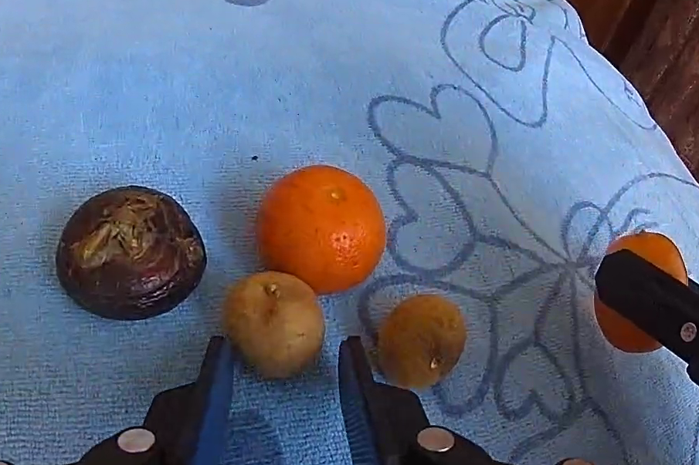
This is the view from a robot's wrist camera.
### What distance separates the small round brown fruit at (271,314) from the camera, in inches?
It's roughly 5 in from the lens.

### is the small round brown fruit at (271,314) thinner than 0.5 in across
no

